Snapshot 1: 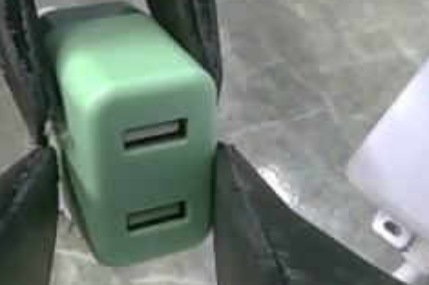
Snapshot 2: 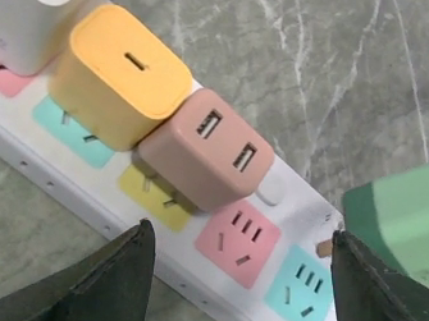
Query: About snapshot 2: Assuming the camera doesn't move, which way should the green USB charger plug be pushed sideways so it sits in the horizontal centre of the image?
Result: left
